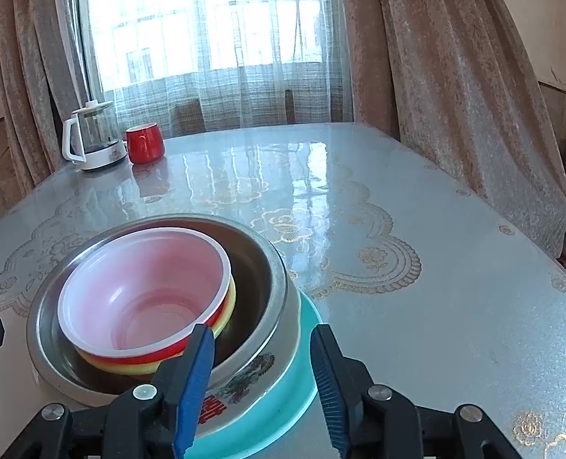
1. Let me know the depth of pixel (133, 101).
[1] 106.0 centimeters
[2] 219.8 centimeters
1
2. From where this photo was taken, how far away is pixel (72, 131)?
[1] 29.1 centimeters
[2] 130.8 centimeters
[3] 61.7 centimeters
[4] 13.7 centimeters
3
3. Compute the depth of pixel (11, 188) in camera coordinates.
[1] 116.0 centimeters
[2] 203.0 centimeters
1
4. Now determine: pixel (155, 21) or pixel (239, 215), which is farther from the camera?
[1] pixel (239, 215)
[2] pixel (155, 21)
2
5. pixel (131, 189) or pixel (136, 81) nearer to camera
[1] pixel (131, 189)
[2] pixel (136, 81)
1
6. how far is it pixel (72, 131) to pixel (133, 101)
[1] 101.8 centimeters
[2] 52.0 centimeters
2
